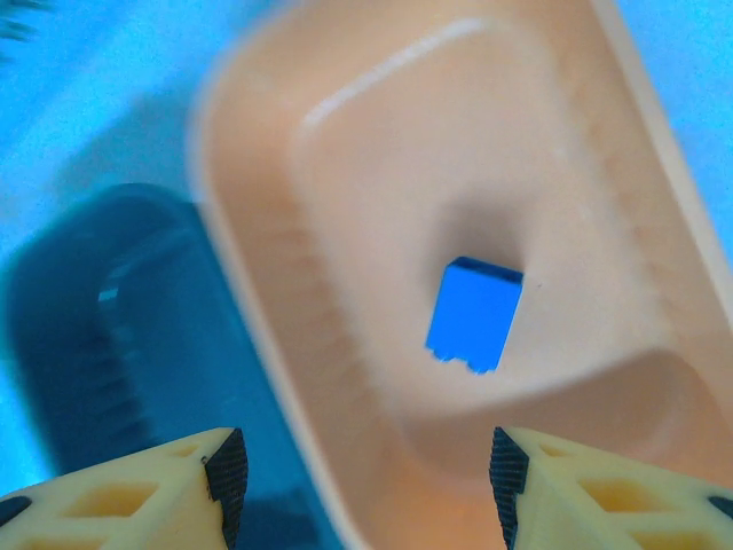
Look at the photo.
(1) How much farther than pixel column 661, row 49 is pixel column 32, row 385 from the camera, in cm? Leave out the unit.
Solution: 7.7
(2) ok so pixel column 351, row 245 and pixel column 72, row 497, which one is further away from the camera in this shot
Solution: pixel column 351, row 245
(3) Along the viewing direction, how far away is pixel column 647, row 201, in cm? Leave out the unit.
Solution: 16.4
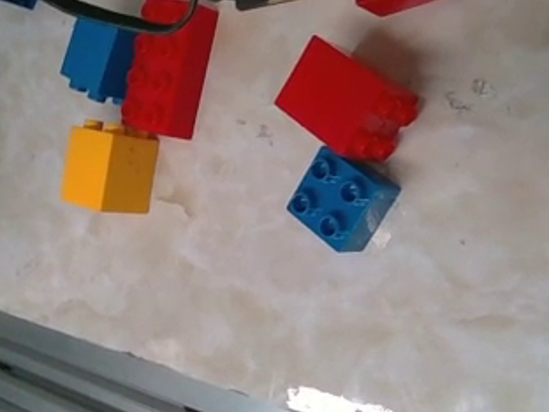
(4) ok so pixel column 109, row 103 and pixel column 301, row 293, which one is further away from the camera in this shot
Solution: pixel column 109, row 103
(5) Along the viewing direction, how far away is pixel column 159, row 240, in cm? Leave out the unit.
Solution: 35.4
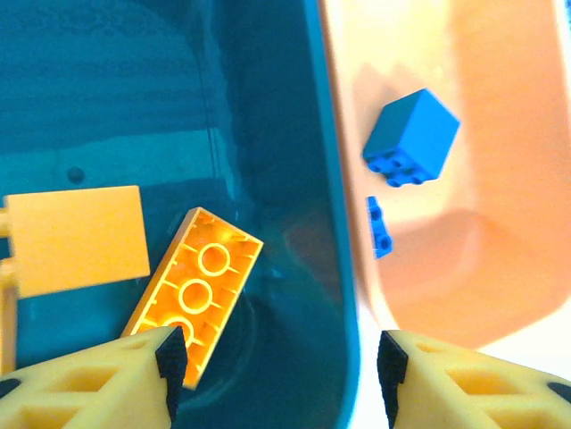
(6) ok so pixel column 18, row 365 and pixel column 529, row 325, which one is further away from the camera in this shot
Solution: pixel column 529, row 325
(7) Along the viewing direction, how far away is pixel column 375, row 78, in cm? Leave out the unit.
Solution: 21.3
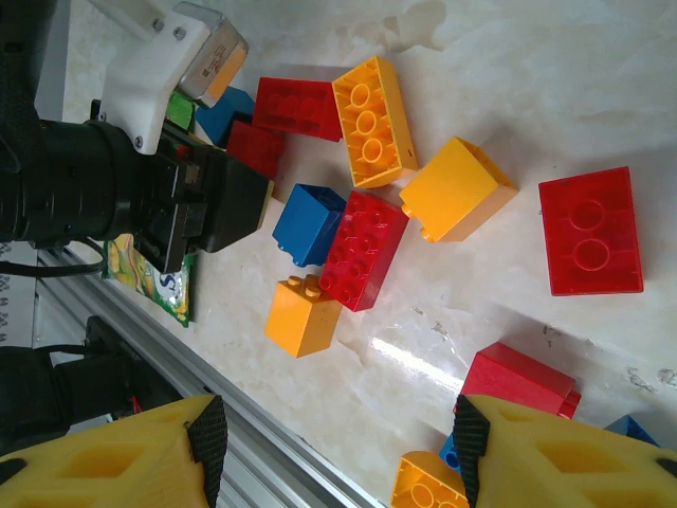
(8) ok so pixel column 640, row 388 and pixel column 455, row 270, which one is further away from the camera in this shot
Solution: pixel column 455, row 270
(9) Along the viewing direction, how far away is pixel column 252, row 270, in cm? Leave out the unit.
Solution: 32.4
